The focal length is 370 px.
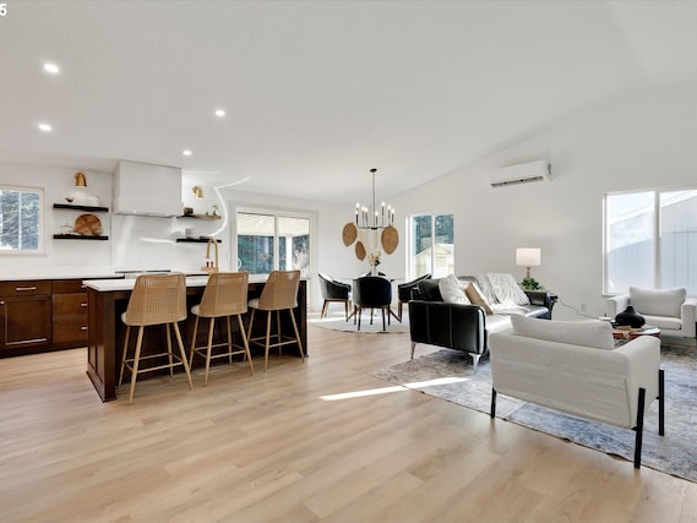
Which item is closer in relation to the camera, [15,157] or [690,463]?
[690,463]

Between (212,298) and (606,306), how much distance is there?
5.02 meters

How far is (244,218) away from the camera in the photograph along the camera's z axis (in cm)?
687

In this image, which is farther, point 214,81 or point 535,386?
point 214,81

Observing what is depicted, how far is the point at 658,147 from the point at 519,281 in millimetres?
2603

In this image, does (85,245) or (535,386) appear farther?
(85,245)

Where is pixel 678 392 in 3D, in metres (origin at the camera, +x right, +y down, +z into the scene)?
(2.74, 1.09, 3.13)

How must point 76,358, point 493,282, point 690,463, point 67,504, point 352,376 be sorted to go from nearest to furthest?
point 67,504, point 690,463, point 352,376, point 76,358, point 493,282

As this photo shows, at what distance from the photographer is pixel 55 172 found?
495cm

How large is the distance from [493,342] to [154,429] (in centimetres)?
236

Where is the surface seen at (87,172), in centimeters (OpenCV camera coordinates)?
(-365, -125, 513)

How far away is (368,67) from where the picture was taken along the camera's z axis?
3.78 meters

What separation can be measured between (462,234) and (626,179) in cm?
263

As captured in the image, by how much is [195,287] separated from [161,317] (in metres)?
0.53

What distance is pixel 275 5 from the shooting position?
2.87 m

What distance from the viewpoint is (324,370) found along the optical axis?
146 inches

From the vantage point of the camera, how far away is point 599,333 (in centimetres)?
214

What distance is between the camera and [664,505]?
5.66 ft

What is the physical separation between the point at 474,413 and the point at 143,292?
268 centimetres

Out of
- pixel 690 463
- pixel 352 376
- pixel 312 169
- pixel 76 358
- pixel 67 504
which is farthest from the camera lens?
pixel 312 169

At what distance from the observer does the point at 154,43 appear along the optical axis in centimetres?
303

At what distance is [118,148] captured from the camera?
14.9ft

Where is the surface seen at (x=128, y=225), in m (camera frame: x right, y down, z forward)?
(-3.20, -0.51, 5.33)
